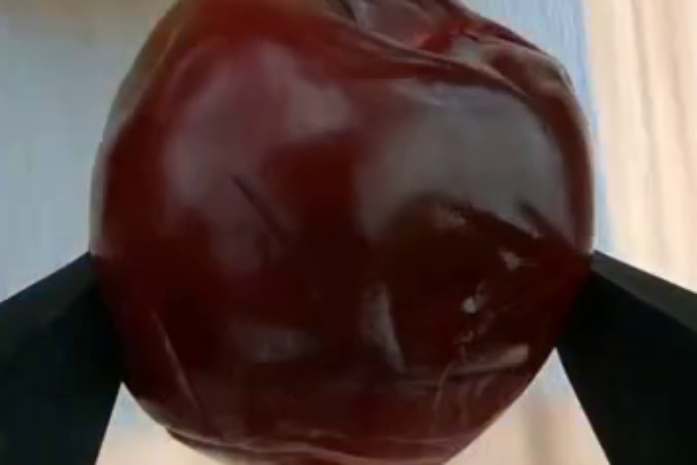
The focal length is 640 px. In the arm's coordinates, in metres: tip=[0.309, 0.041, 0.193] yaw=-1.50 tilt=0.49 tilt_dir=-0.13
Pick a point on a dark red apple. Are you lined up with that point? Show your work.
Dark red apple: pixel (339, 221)
Going straight down, the gripper lands at: (348, 263)
Error right in the picture ≈ -0.009 m
Error up in the picture ≈ 0.007 m
Picture right, in the arm's axes = (cos(yaw), sin(yaw)) = (cos(-1.50), sin(-1.50)) = (0.071, -0.997)
Picture up, in the arm's axes = (-sin(yaw), cos(yaw)) = (0.997, 0.071)
Move = error right * picture right + error up * picture up = -0.009 * (0.071, -0.997) + 0.007 * (0.997, 0.071) = (0.006, 0.009) m
Target = tip + move = (0.309, 0.041) + (0.006, 0.009) = (0.315, 0.050) m
Length of the move = sqrt(0.006^2 + 0.009^2) = 0.011 m
Lined up (within 0.02 m)? 0.011 < 0.02, so yes
